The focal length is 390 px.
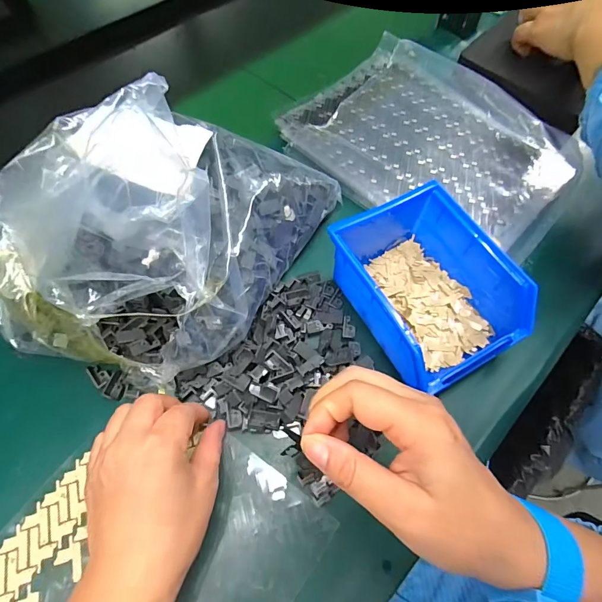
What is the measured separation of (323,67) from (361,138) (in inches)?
10.52

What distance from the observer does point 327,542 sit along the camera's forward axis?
0.265 m

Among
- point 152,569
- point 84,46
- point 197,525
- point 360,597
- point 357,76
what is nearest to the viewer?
point 152,569

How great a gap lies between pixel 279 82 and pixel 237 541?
621mm

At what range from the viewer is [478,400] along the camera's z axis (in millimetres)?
312

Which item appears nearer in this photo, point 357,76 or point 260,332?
point 260,332

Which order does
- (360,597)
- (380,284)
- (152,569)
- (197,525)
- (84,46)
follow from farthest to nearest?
(84,46), (380,284), (360,597), (197,525), (152,569)

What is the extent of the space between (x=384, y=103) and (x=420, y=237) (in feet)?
0.617

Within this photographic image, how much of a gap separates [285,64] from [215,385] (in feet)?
1.748

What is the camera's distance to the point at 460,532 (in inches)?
6.57

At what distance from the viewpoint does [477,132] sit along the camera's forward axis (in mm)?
432

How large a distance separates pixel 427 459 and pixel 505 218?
11.49 inches

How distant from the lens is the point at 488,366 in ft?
1.068

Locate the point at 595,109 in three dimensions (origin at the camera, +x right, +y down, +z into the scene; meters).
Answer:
(0.233, -0.151, 0.308)

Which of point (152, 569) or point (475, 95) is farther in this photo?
point (475, 95)

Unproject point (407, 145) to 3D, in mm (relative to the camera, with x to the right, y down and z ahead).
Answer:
(114, -167, 418)

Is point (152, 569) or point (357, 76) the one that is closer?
point (152, 569)

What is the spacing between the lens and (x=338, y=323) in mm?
330

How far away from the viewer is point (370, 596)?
0.251 meters

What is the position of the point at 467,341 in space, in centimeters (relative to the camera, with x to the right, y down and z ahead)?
(13.6, 3.3, 31.8)

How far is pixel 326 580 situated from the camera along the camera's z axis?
25.5 centimetres

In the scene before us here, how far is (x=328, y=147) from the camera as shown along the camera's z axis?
1.341 ft

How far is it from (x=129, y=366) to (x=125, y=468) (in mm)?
80
